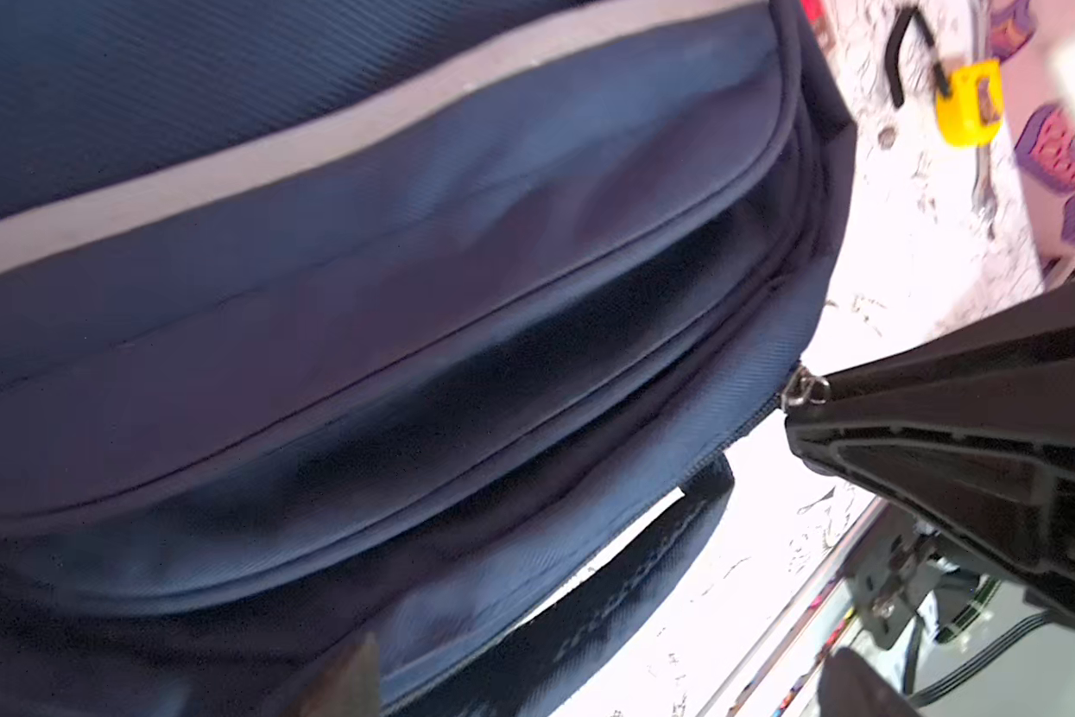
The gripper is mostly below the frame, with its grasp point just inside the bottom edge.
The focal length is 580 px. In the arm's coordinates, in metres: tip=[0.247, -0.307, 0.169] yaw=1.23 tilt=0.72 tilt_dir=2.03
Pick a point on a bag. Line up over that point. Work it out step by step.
Bag: pixel (331, 172)
Where the gripper would land: (491, 598)
Error right in the picture ≈ -0.031 m
Error up in the picture ≈ 0.090 m
Picture right, in the arm's axes = (cos(yaw), sin(yaw)) = (cos(1.23), sin(1.23)) = (0.334, 0.942)
Picture up, in the arm's axes = (-sin(yaw), cos(yaw)) = (-0.942, 0.334)
Move = error right × picture right + error up × picture up = -0.031 × (0.334, 0.942) + 0.090 × (-0.942, 0.334) = (-0.095, 0.001) m
Target = tip + move = (0.247, -0.307) + (-0.095, 0.001) = (0.152, -0.306) m
Distance to move = √((-0.095)² + 0.001²) = 0.095 m
Already lined up (within 0.02 m)? 0.095 ≥ 0.02, so no
